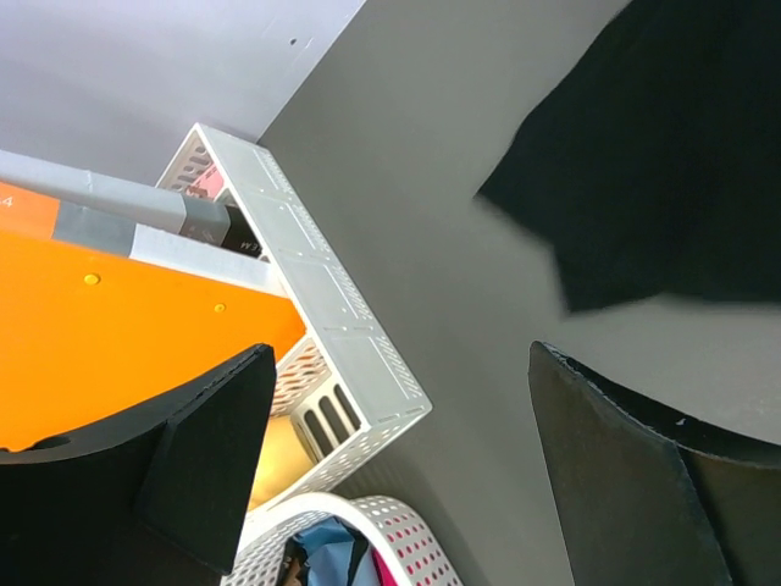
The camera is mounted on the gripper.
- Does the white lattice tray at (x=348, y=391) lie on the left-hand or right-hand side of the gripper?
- left
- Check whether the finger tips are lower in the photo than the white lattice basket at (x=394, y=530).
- no
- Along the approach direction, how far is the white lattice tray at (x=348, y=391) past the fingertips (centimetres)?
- 7.7 centimetres
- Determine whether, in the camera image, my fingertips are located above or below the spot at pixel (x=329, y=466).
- above
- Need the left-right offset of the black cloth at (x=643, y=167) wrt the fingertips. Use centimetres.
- 16.2 centimetres to the right
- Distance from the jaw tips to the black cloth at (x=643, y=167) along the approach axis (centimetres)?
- 18.8 centimetres
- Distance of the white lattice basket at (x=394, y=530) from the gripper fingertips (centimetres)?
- 24.2 centimetres
